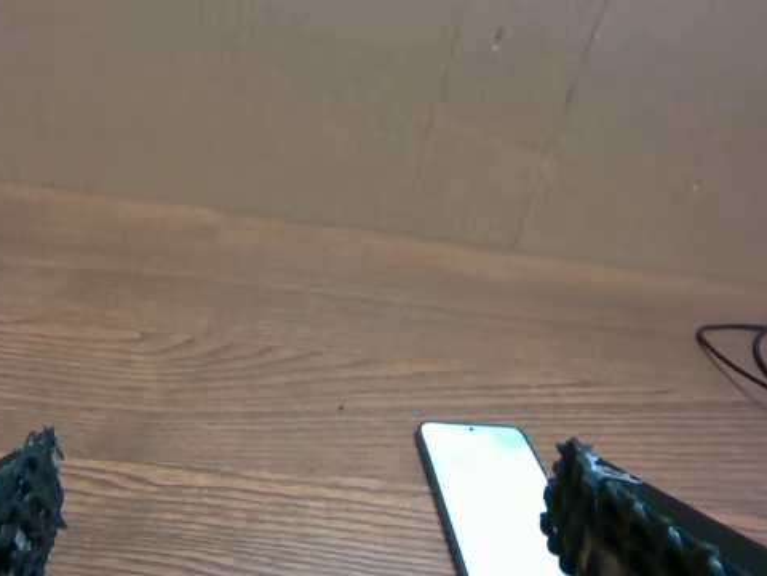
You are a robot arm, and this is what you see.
What lateral correction lines the TCP up with the phone?
The TCP must translate sideways to align with the phone, by 10.7cm right.
What's the remaining forward stroke to the phone?
The approach depth from the fingertips to the phone is about 16.3cm.
